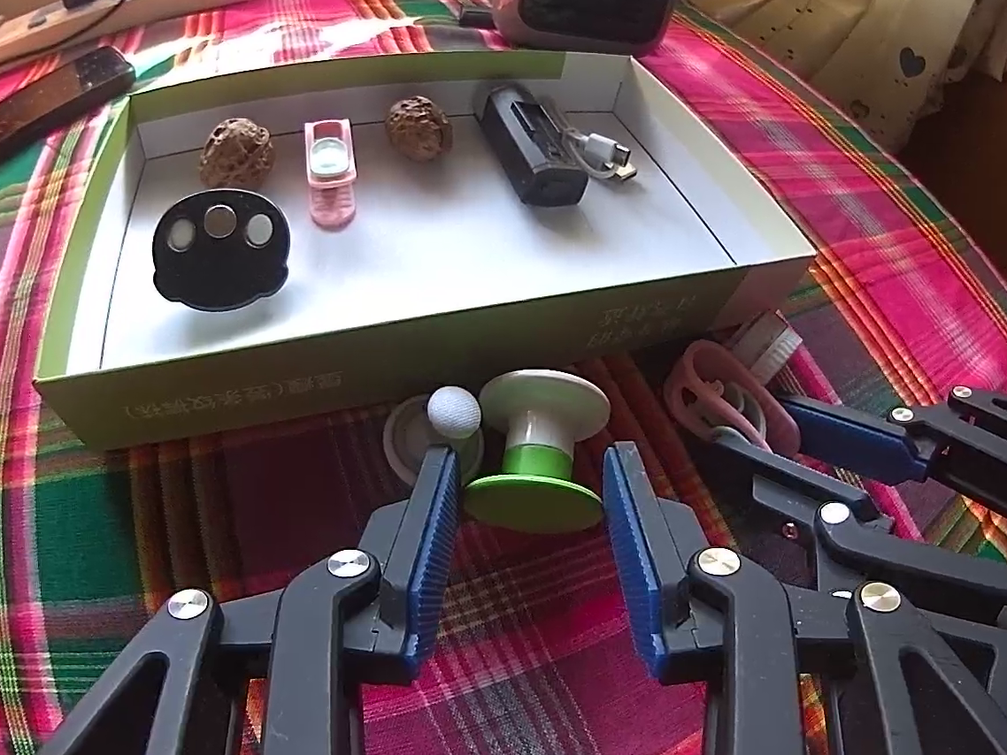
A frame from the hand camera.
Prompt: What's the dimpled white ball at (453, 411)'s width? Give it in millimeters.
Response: 12 mm or so.

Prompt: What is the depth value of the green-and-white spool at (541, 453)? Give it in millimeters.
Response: Somewhere near 121 mm.

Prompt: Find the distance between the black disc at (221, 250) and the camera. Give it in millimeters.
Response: The black disc at (221, 250) sits about 147 mm away.

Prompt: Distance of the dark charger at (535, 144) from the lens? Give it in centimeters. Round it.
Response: Looks like 20 cm.

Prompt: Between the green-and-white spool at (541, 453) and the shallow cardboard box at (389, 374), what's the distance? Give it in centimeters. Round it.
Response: Straight line: 4 cm.

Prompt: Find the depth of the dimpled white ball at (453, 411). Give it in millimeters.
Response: Estimated at 118 mm.

